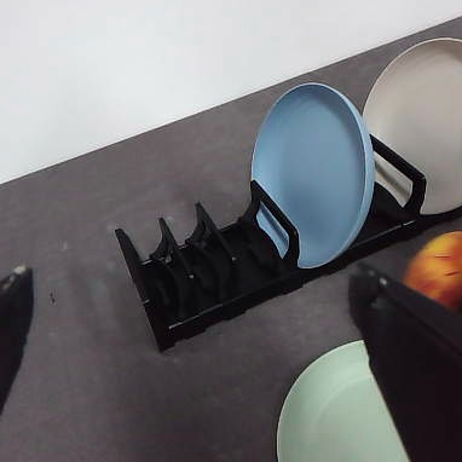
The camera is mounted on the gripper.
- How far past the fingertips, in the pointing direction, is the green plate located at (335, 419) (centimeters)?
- 26.4 centimeters
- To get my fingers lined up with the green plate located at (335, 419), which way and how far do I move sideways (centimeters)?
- right: 12.5 centimeters
